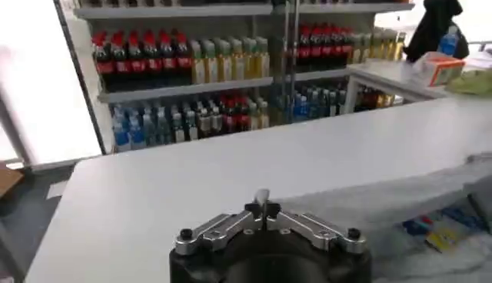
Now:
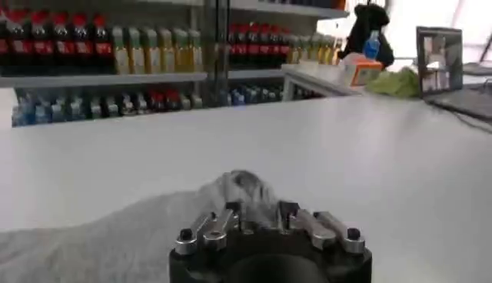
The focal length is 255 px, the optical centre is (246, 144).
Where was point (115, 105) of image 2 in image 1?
[192, 112]
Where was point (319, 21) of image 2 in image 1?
[377, 15]
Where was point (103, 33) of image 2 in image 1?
[185, 48]
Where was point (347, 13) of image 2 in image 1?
[412, 5]
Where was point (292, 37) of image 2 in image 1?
[354, 35]
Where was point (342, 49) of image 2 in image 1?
[406, 43]
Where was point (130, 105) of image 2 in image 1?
[204, 111]
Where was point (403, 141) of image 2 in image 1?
out of view
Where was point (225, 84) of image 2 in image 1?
[292, 87]
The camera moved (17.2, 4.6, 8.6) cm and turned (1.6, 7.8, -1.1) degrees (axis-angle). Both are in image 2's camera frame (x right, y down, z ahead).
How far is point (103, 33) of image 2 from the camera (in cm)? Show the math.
Same point in image 1: (185, 48)
Lens distortion: small
Corrected for the turn = (185, 48) rotated by (-1.6, -7.8, 1.1) degrees = (150, 51)
Disparity in x = 150 − 103 = 47 px
Pixels from centre = 150 − 246 = -96 px
Depth = (focal length × move right − pixels from centre × move ahead) / disparity = (255 × 17.2 − (-96) × 8.6) / 47 = (4386 − (-825.6)) / 47 = 5211.6 / 47 = 110.9 cm
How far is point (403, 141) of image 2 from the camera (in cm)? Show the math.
Same point in image 1: out of view, so can't triangulate
Depth ≈ 57.0 cm
